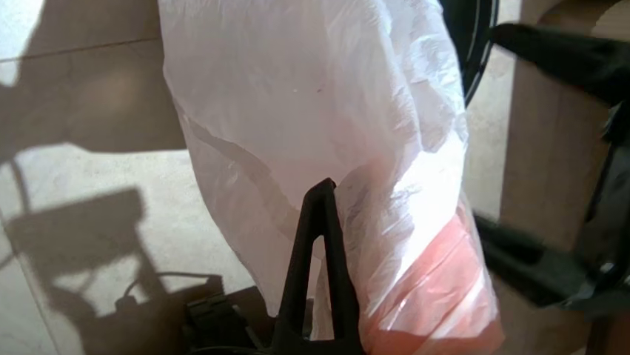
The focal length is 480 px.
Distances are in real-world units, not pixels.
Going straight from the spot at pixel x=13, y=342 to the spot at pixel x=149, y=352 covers 17 centimetres.
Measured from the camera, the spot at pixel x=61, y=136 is 52 centimetres away.
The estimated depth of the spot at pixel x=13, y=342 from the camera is 56 centimetres.
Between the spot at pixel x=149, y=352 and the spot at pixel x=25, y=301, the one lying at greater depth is the spot at pixel x=149, y=352.
